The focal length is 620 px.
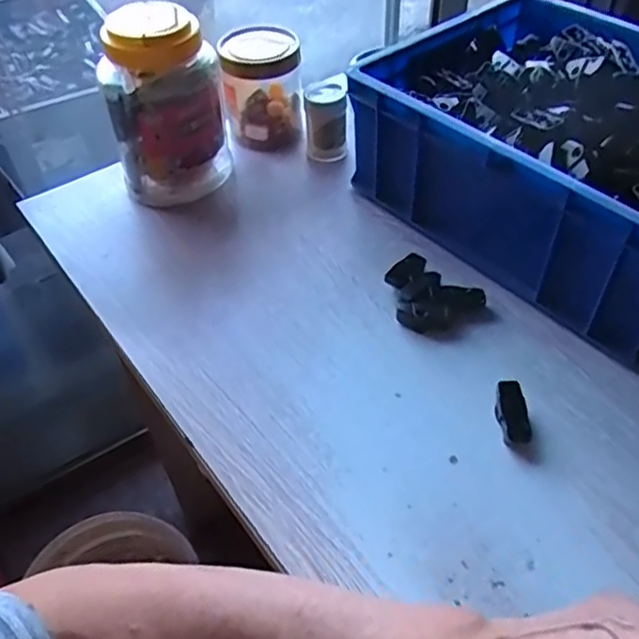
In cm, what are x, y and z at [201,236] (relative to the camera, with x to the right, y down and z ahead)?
(-11.8, -8.3, 62.1)

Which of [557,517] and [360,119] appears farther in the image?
[360,119]

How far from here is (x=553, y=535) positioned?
0.402m

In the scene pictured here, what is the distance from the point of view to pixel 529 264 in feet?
1.671

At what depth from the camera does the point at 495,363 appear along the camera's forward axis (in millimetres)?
497

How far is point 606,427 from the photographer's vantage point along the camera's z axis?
453 millimetres

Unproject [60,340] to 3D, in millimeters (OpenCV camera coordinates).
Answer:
(-538, 44, 1290)

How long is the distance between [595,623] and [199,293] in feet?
1.306

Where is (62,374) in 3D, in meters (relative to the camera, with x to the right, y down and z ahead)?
(-0.558, 0.119, 1.347)

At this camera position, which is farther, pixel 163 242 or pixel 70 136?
pixel 70 136

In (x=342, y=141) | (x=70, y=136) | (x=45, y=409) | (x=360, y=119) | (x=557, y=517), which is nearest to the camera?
(x=557, y=517)

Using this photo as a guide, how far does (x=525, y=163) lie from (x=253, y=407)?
10.86 inches

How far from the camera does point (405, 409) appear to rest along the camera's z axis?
46.9 cm

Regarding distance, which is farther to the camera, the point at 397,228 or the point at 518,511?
the point at 397,228

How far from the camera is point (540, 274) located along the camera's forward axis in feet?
1.656

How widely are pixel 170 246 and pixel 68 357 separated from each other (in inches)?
32.69

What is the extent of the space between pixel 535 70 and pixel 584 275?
19.8 centimetres

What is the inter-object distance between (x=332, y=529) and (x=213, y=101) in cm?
41.6

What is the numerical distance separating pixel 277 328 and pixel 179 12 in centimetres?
30.2

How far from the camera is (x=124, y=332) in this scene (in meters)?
0.518

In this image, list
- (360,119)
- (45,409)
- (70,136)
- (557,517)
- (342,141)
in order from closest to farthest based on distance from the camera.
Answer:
(557,517) < (360,119) < (342,141) < (70,136) < (45,409)

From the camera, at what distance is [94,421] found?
1427 millimetres

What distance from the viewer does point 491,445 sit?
0.446 m
